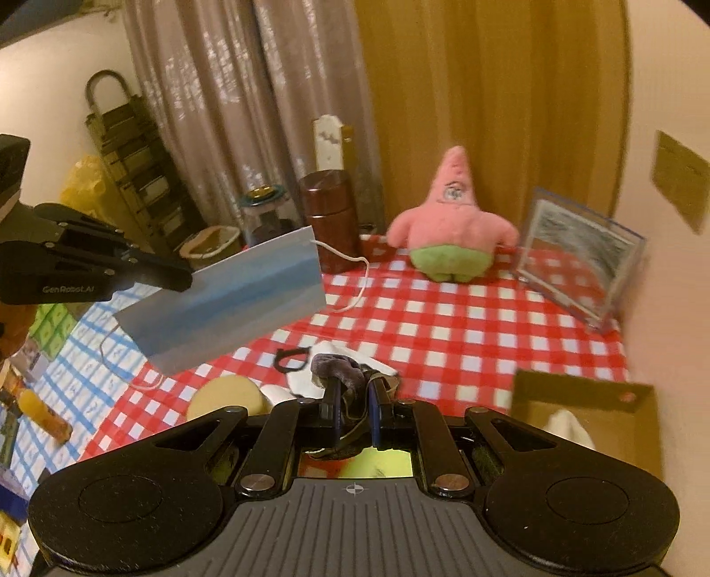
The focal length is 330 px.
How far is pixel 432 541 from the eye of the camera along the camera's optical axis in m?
0.046

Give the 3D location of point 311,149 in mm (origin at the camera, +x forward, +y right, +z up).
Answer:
(1537, -218, 802)

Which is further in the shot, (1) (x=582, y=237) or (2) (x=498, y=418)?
(1) (x=582, y=237)

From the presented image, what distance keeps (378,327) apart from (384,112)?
0.413m

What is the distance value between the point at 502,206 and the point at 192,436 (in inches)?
26.68

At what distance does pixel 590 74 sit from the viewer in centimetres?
35.4

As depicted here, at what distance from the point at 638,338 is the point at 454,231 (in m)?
0.364

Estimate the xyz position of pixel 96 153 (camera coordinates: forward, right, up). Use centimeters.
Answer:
(143.7, -162.1, 96.7)

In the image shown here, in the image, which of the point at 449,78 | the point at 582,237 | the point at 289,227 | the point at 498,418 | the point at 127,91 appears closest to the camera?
the point at 498,418

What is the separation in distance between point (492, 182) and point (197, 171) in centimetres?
198.6

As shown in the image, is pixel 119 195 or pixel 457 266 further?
pixel 119 195

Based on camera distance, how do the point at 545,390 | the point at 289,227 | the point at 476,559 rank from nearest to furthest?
the point at 476,559, the point at 545,390, the point at 289,227

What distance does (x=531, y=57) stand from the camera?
385mm

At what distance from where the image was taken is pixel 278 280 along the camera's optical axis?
0.266m

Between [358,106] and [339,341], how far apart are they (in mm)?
1272

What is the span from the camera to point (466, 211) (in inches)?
21.06

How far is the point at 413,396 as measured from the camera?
44.1cm

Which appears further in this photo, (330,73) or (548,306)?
(330,73)

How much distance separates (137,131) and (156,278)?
231.5 centimetres

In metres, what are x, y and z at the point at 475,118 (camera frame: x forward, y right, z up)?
(0.509, 0.223, 0.348)

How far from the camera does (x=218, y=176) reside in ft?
6.067

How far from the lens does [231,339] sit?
0.274 meters

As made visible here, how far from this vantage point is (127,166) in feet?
5.385
